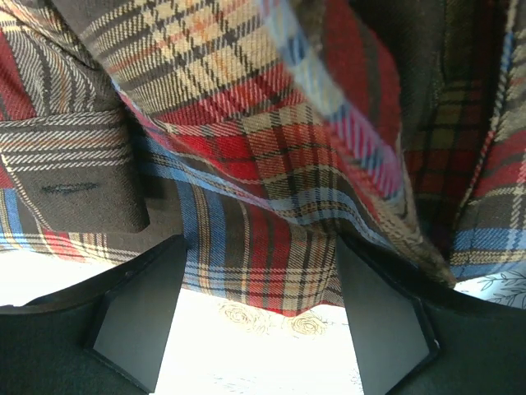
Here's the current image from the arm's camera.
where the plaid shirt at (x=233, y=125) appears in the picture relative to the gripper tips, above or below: Above.
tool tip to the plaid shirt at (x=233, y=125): 2.8 inches.
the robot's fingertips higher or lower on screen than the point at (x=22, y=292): Higher.
